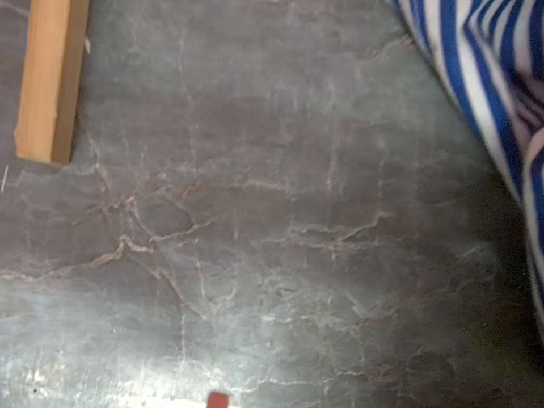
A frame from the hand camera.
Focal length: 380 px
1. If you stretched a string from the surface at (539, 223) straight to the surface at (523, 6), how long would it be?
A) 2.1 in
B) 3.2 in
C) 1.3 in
B
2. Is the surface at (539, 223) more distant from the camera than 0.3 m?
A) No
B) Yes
A
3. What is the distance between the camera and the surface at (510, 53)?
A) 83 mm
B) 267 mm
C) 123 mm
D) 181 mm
D
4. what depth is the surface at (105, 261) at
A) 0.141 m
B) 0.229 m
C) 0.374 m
A
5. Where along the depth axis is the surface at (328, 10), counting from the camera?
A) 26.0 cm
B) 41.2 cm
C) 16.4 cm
C
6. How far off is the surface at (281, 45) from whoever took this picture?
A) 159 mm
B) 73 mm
A
